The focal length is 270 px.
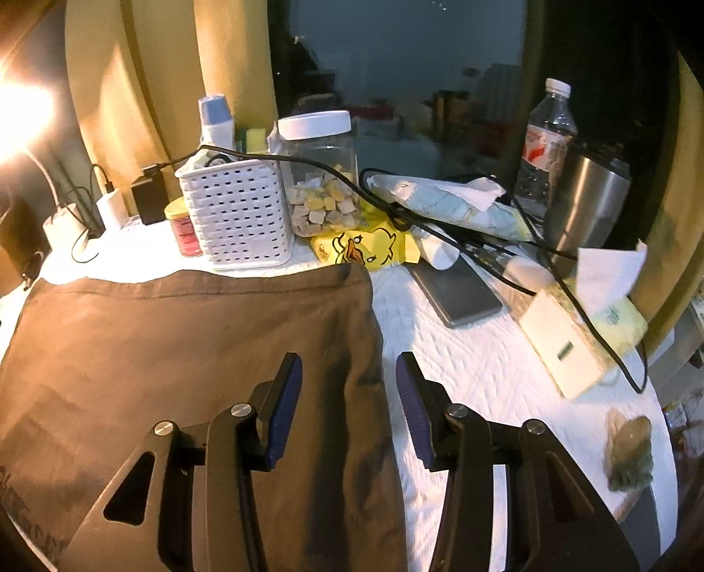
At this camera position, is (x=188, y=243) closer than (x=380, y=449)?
No

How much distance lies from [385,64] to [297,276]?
454 mm

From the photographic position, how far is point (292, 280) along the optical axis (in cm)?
23.6

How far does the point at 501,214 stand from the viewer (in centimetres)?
22.8

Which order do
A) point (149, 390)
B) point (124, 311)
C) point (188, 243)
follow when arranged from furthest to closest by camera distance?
point (188, 243) → point (124, 311) → point (149, 390)

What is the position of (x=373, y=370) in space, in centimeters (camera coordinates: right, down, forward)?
(1.6, 5.5, 17.5)

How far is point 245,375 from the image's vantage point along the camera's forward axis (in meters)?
0.172

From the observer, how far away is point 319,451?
135 mm

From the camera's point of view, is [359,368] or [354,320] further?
[354,320]

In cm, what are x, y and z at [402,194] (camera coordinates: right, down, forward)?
(4.4, -7.8, 21.5)

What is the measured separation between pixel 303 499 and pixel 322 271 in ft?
0.581

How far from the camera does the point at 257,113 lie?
0.756 ft

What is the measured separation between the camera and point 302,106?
1.350ft

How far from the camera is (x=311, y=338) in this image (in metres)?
0.193

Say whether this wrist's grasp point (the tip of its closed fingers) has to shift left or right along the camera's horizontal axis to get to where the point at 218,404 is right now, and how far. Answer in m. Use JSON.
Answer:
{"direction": "left", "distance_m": 0.090}

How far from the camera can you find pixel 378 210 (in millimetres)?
255

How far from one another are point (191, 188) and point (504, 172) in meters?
0.637

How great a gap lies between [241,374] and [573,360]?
9.64 inches

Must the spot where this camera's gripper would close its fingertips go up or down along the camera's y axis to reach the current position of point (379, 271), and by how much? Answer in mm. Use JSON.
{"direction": "up", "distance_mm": 53}

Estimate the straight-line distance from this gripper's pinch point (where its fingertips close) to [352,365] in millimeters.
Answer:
51

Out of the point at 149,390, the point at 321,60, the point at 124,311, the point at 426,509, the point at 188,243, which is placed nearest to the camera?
the point at 426,509

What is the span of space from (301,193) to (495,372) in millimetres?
221

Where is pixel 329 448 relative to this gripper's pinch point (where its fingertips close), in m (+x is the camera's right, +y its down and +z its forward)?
(-0.013, 0.058, 0.009)

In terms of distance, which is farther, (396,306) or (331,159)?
(396,306)

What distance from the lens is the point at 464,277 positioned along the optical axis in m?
0.246

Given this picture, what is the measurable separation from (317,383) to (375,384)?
38 mm

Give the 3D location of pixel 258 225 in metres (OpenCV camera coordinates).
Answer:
(-0.086, -0.058, 0.239)
